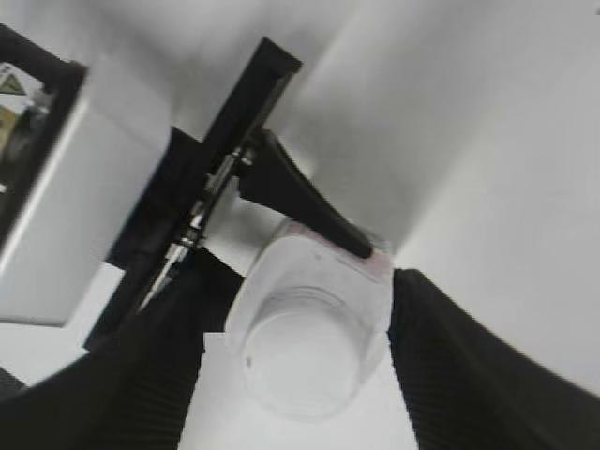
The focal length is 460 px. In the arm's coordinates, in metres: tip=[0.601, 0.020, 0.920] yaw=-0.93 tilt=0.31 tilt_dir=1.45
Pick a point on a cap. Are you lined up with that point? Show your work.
Cap: pixel (306, 360)
Going straight down, the gripper lands at: (325, 248)
Offset right in the image ~ -0.001 m
Offset up in the image ~ -0.027 m
Image right, in the arm's axes = (cos(yaw), sin(yaw)) = (cos(-0.93), sin(-0.93)) = (0.598, -0.802)
Image up, in the arm's axes = (-sin(yaw), cos(yaw)) = (0.802, 0.598)
Move = offset right * image right + offset up * image up = -0.001 * (0.598, -0.802) + (-0.027) * (0.802, 0.598) = (-0.022, -0.015) m
Target = tip + move = (0.601, 0.020) + (-0.022, -0.015) = (0.579, 0.005) m
Distance to move = sqrt((-0.022)**2 + (-0.015)**2) = 0.027 m
Lined up (within 0.02 m)? 0.027 >= 0.02, so no
